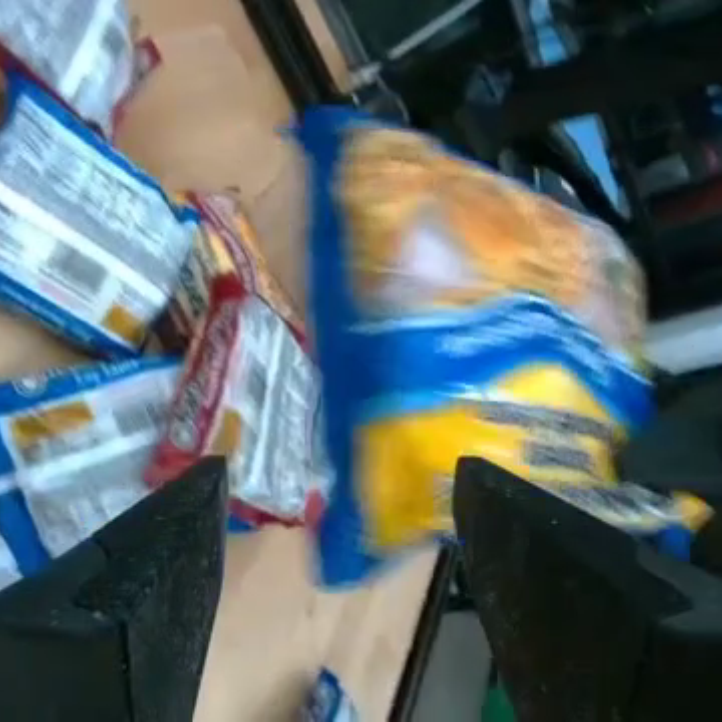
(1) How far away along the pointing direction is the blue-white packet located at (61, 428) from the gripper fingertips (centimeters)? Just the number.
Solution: 19.2
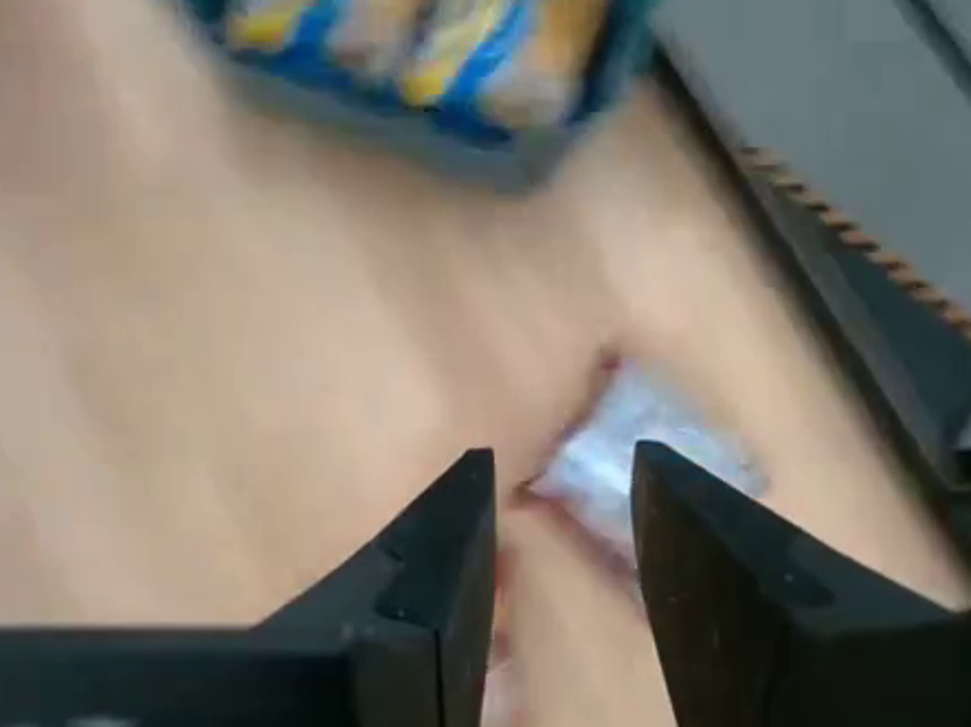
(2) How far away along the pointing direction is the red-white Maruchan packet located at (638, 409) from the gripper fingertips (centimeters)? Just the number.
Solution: 28.2
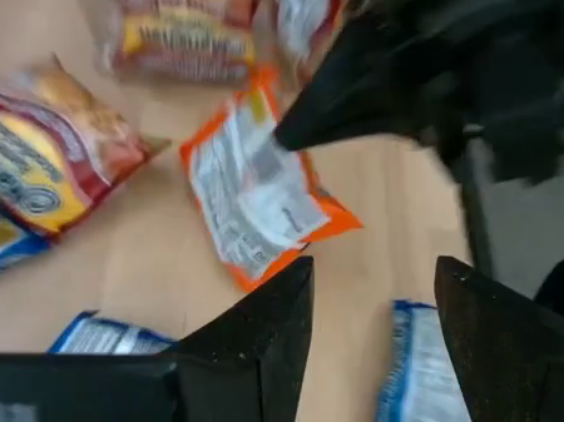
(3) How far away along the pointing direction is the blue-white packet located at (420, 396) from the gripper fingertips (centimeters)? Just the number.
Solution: 13.7
